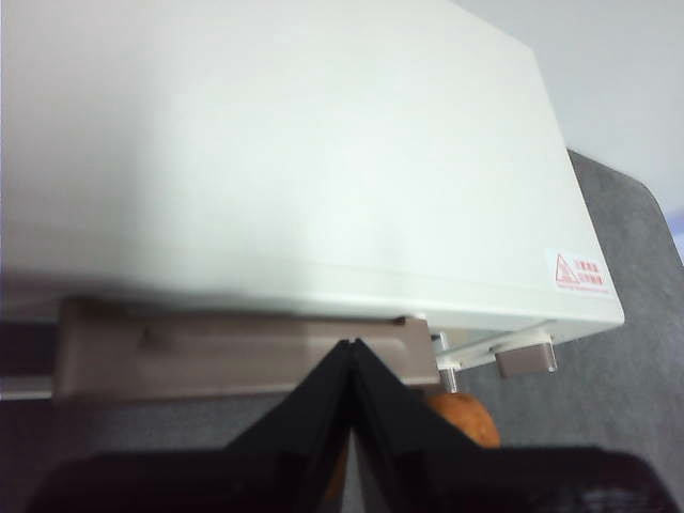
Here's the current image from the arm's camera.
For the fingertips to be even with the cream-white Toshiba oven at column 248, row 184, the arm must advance 6.3 cm.
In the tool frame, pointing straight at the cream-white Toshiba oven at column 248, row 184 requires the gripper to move up.
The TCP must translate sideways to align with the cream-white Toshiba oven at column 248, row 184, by 3.7 cm to the left.
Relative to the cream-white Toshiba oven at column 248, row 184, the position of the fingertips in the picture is lower.
